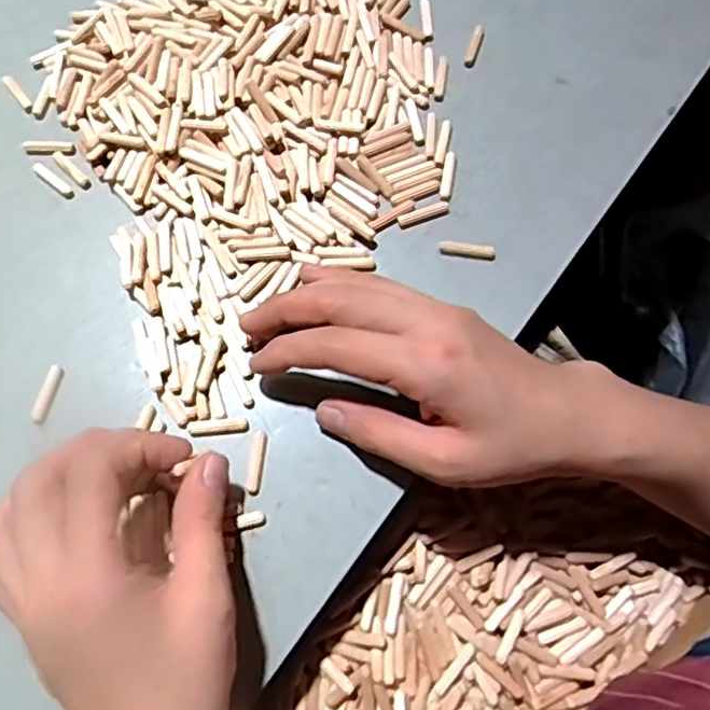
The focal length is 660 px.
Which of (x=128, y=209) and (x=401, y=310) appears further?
(x=128, y=209)

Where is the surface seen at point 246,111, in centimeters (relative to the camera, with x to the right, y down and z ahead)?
(-6.3, -14.2, 37.2)

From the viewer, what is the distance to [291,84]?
15.02 inches

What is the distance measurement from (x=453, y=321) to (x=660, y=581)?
0.746 ft

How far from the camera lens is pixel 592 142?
39.2 cm

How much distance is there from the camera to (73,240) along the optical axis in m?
0.364

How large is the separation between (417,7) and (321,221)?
0.171m

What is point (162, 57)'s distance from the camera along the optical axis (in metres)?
0.385

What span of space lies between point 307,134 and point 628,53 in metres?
0.211

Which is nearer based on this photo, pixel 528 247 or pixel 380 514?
pixel 380 514

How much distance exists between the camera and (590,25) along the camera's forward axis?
417mm

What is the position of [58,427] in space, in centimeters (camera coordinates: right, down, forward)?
(-15.0, 3.6, 33.4)

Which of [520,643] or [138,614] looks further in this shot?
[520,643]

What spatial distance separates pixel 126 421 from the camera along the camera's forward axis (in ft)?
1.098

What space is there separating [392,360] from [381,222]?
11.3 cm

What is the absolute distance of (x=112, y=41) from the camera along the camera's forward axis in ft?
1.269

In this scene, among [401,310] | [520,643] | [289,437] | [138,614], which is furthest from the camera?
[520,643]

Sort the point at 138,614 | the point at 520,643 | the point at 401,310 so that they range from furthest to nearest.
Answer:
the point at 520,643 → the point at 401,310 → the point at 138,614

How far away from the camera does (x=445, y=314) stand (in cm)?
30.2

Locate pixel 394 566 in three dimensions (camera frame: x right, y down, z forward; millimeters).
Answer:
(21, 111, 369)

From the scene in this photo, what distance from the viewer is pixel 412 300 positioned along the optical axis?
30.8cm

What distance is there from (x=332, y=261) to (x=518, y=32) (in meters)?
0.200

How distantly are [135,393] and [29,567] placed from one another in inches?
3.91
